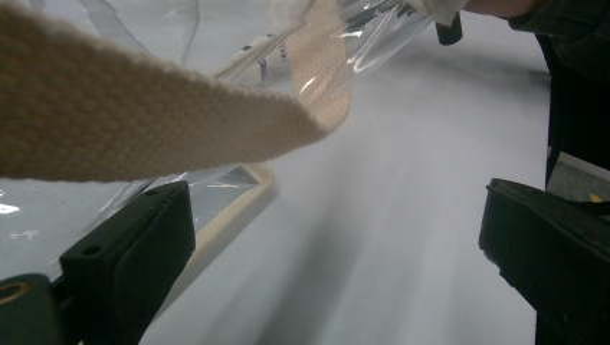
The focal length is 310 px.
Say how much deeper the point at (505,36) sits than the point at (535,122). Answer in mm. 159 mm.
How far are the point at (535,122) and the point at (505,36) from each other? Answer in mm. 232 mm.
Looking at this photo, what's the depth of the point at (190,276)? Answer in mm. 138 mm.
